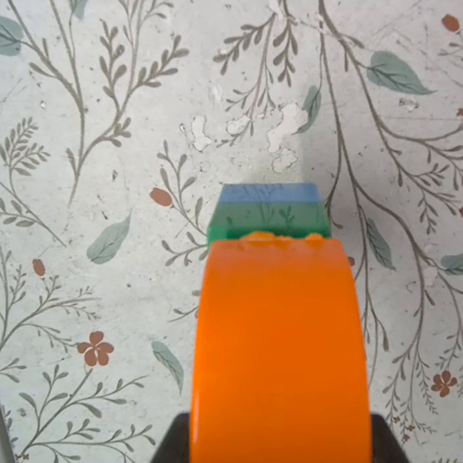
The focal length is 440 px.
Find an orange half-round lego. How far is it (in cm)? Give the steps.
Position in the image: (281, 410)
Edges: (193, 396), (367, 392)
Size in the image = sqrt((367 - 193)**2 + (396 - 392)**2) = 174 px
Real size ~ 3.1 cm
Depth = focal length * real size / size in the image = 440 * 3.1 / 174 = 7.8 cm
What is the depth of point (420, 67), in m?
0.197
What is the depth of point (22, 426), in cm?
24.3
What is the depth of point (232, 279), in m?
0.089
